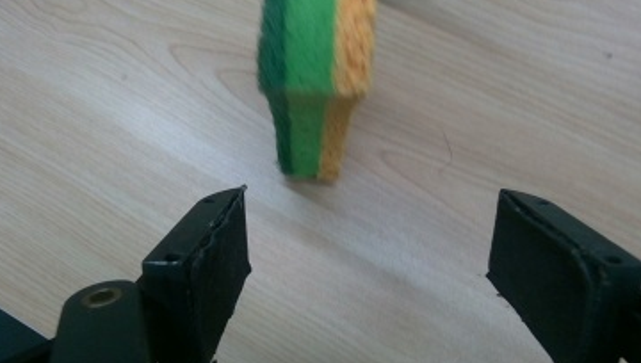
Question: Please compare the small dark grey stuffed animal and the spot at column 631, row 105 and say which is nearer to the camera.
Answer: I can't see the small dark grey stuffed animal here.

